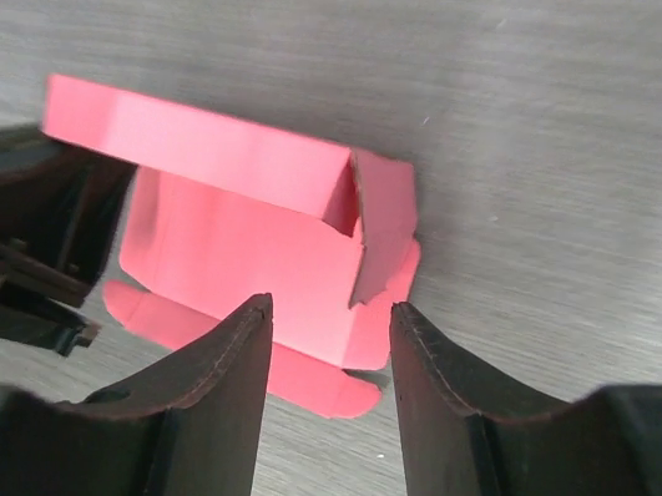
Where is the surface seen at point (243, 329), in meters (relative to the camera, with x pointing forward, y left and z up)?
(0.114, 0.020, -0.019)

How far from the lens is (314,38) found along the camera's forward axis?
0.23 meters

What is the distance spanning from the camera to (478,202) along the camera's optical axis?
8.37 inches

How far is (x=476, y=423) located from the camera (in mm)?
58

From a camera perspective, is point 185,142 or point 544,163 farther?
point 544,163

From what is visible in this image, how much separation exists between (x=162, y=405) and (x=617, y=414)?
0.06 meters

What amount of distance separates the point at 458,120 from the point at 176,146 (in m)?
0.12

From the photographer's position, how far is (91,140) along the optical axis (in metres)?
0.18

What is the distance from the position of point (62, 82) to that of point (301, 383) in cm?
16.7

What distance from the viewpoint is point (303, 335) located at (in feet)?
0.80

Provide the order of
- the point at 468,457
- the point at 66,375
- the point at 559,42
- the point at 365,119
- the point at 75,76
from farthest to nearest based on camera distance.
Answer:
the point at 66,375 → the point at 75,76 → the point at 365,119 → the point at 559,42 → the point at 468,457

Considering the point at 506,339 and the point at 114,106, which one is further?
the point at 506,339

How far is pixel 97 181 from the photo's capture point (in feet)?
0.69

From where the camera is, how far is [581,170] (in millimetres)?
197

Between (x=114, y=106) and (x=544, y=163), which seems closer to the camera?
(x=114, y=106)

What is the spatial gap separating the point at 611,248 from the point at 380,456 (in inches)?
5.61

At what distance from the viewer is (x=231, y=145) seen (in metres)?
0.17

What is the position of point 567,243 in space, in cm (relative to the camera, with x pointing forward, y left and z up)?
(20.1, -9.9, 0.2)

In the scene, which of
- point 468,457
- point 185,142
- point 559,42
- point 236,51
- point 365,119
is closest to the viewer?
point 468,457

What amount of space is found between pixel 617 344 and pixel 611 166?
0.240 feet

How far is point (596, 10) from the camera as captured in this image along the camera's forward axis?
191mm

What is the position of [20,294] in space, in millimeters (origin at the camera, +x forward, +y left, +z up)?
(185, 118, -18)

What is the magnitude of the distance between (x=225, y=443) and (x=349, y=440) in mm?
166
